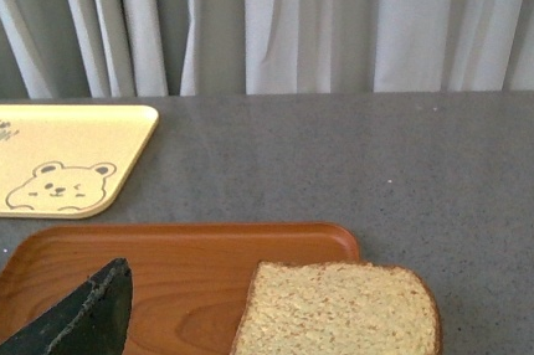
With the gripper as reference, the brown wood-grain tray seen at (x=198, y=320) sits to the left.
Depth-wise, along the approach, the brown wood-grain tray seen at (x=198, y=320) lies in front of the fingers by 0.193 metres.
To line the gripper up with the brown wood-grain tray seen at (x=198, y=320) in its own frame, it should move 0.084 metres left and 0.227 metres down.
